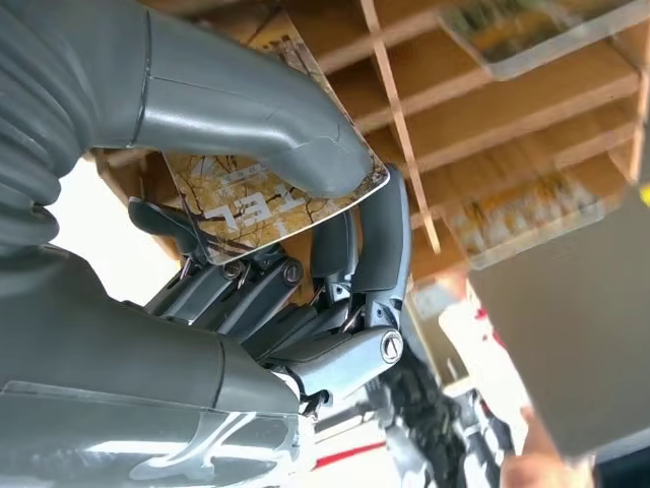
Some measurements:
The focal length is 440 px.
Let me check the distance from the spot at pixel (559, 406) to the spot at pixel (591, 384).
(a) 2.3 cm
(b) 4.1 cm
(a) 2.3 cm
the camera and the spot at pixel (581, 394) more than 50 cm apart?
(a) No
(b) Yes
(a) No
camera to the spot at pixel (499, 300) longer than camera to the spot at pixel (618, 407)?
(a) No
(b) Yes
(b) Yes
